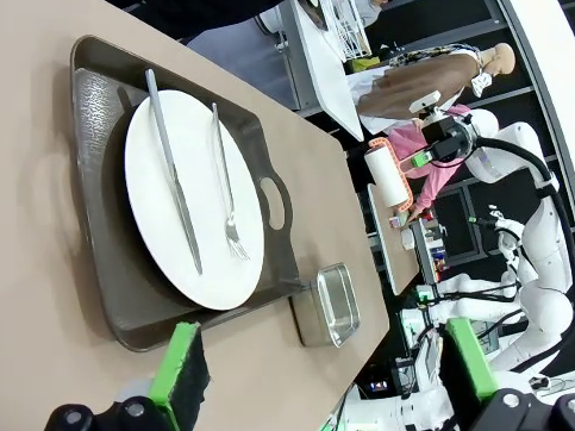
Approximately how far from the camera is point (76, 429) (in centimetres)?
8.5

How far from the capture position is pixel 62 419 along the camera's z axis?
0.087 m

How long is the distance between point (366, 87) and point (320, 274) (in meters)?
1.705

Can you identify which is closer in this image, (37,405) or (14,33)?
(37,405)

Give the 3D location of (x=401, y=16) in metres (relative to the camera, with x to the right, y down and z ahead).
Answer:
(1.360, -2.429, 4.753)

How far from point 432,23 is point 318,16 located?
3695mm

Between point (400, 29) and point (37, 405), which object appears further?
point (400, 29)

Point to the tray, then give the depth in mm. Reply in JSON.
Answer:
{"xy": [98, 264], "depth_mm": 321}

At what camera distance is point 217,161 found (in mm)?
550

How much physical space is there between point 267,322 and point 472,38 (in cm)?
489.4

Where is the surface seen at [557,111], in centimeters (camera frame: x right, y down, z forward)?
(285.2, -111.1, 387.8)

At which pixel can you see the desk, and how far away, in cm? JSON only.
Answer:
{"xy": [8, 276], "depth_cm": 26.0}

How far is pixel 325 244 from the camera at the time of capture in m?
0.908

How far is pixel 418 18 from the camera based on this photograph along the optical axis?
4.665 metres

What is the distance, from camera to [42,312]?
278mm

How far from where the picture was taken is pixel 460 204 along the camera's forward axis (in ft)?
15.968

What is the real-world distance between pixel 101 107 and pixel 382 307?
3.316 feet

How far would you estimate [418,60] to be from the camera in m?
2.201

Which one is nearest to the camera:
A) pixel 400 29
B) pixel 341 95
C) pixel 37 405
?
pixel 37 405
